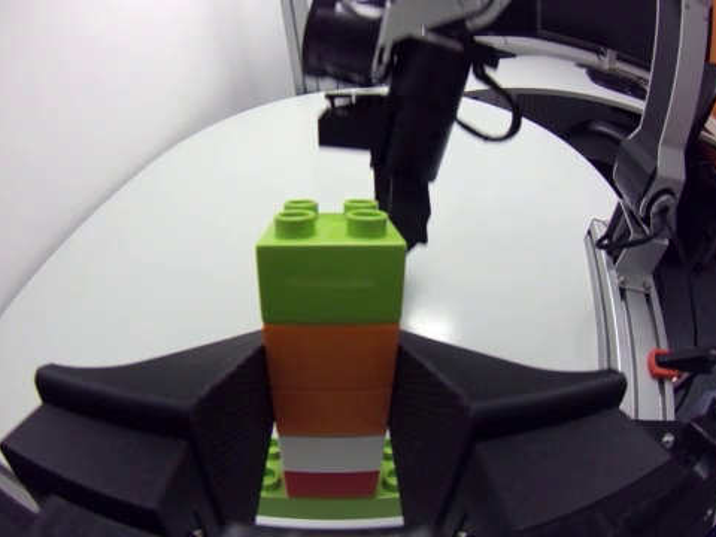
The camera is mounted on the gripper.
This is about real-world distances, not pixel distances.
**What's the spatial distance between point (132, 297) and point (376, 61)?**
About 16.0 inches, straight-line.

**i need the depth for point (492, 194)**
It's roughly 18.7 inches from the lens.

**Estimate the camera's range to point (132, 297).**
Its depth is about 15.0 inches.

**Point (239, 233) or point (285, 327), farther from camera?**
That would be point (239, 233).

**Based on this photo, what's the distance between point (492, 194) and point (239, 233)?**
Around 14.8 inches, point to point.

